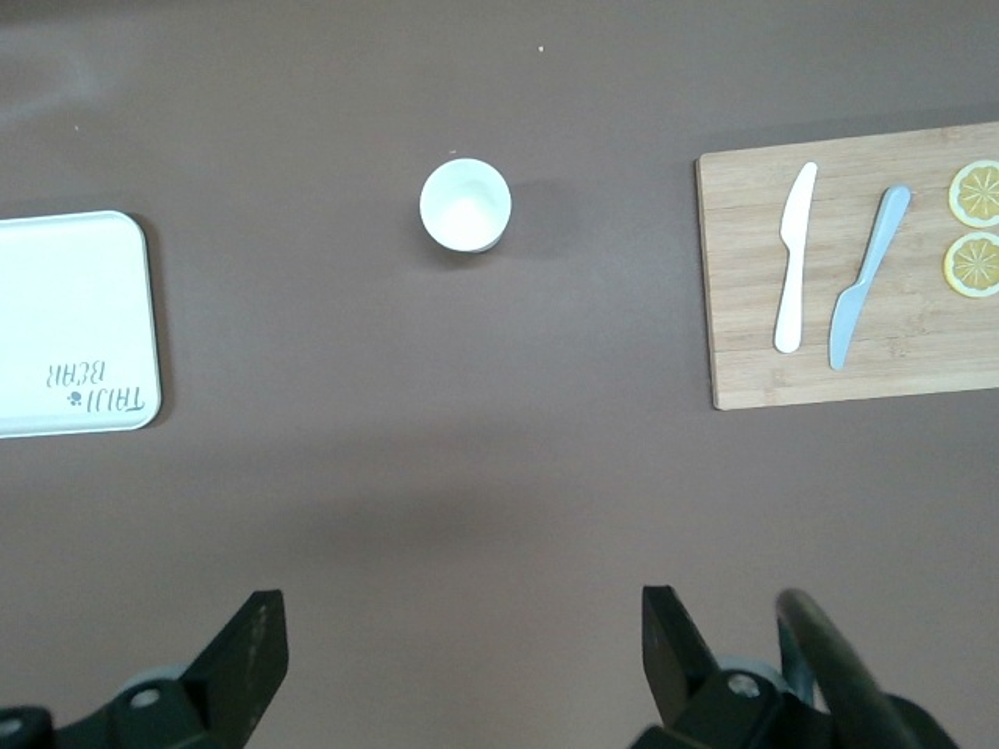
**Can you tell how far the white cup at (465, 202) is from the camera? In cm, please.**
The distance between the lens and the white cup at (465, 202) is 56.1 cm.

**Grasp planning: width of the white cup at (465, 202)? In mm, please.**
To grasp the white cup at (465, 202), the gripper must open about 78 mm.

